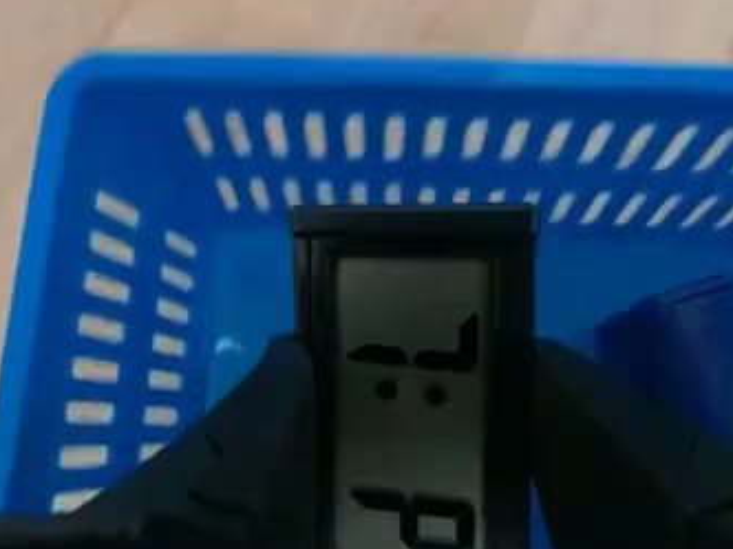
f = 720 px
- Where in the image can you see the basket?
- (x=526, y=87)
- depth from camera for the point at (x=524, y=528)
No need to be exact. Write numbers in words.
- ten centimetres
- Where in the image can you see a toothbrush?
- not in this picture
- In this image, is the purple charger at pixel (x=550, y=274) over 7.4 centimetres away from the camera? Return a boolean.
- no purple charger in view
